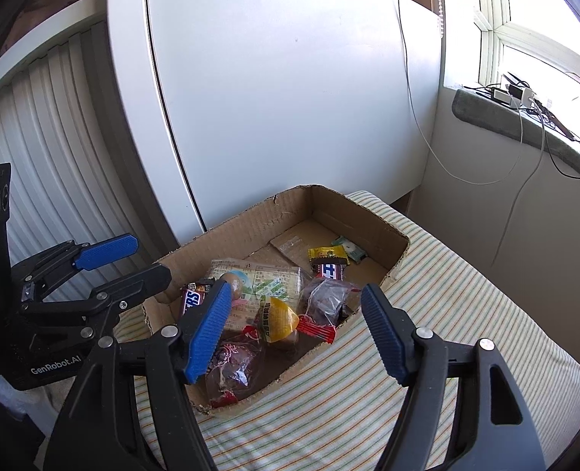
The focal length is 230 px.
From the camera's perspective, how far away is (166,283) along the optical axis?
0.133 meters

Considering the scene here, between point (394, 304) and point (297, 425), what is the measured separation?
0.165 metres

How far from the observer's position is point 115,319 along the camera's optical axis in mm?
94

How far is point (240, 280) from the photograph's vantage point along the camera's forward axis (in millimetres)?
222

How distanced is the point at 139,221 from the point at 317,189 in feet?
1.032

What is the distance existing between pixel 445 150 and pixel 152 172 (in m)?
0.656

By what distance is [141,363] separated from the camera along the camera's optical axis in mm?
62

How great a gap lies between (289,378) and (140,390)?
16.4cm

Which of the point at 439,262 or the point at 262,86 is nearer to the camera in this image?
the point at 262,86

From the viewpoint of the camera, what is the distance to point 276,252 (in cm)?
30.7

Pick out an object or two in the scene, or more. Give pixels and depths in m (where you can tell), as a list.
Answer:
- clear biscuit pack (269,279)
- yellow wrapped sweet (279,317): 0.176 m
- striped cushion (426,308): 0.227 m
- white cabinet panel (274,99): 0.251 m
- shallow cardboard box (235,232): 0.279 m

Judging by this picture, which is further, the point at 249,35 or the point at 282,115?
the point at 282,115

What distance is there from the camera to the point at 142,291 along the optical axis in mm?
113

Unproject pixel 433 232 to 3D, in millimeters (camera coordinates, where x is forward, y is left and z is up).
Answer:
(651, -459, 5)

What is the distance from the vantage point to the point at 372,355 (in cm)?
20.0

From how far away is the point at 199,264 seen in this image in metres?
0.262

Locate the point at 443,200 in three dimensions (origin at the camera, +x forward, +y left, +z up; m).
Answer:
(0.573, -0.448, 0.098)

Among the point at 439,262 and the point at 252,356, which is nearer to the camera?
the point at 252,356
